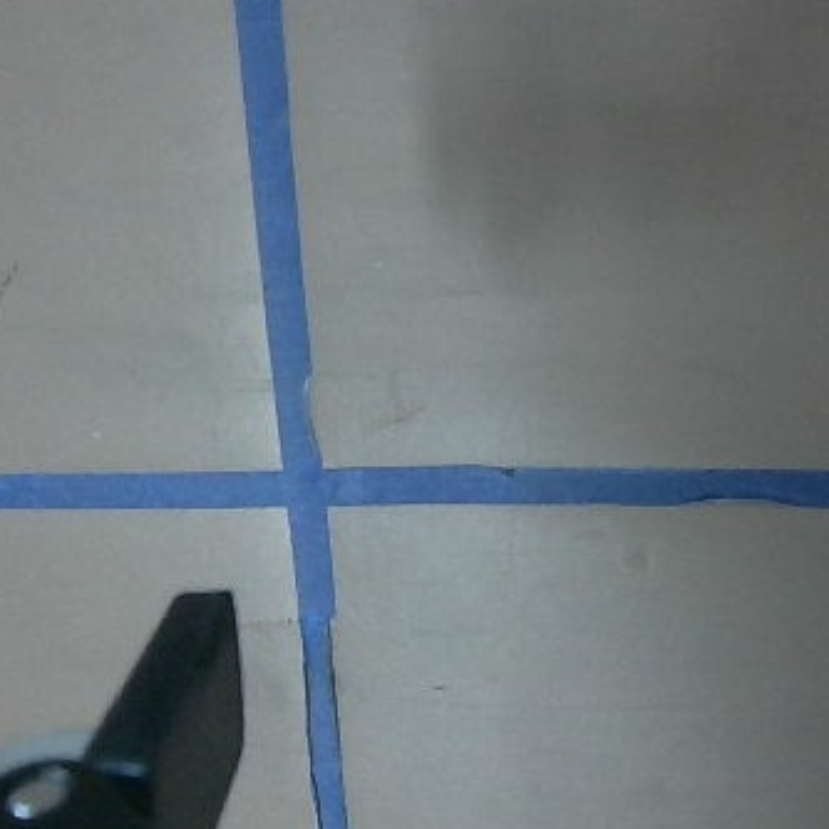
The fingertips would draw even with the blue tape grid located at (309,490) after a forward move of 12.6 cm.
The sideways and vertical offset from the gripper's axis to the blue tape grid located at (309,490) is 6.2 cm left and 2.6 cm down.
